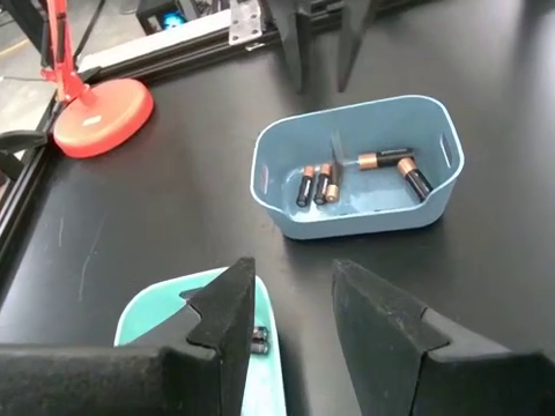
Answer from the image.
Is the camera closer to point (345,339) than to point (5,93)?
Yes
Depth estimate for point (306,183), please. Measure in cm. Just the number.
34.7
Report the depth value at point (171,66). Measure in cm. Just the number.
60.0
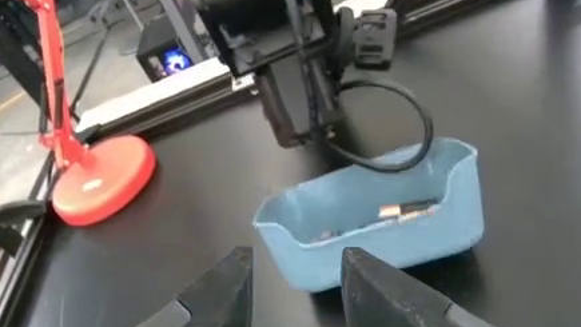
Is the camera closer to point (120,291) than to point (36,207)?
Yes
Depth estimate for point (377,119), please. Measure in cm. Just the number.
48.8
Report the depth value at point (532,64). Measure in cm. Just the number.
46.6
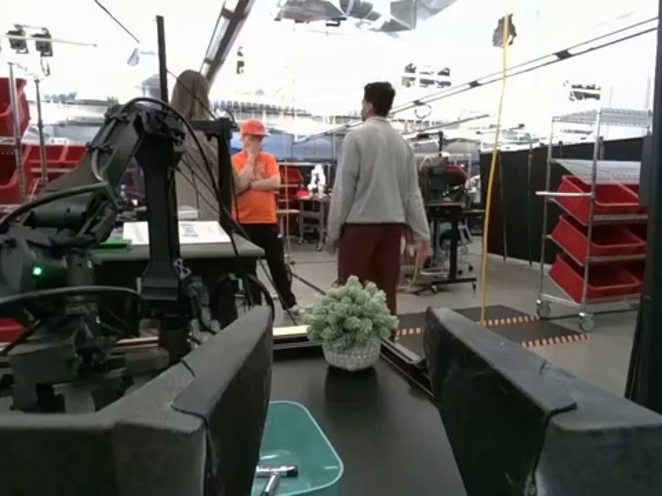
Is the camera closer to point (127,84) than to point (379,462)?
No
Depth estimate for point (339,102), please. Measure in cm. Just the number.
512.9
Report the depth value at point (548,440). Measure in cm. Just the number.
6.1
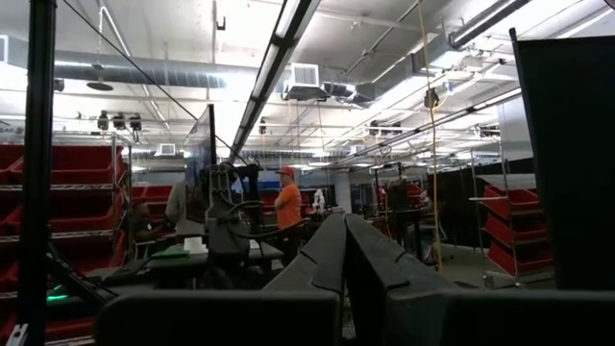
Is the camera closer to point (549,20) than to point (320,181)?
Yes
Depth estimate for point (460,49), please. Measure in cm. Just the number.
306.2
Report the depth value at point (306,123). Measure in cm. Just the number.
514.1
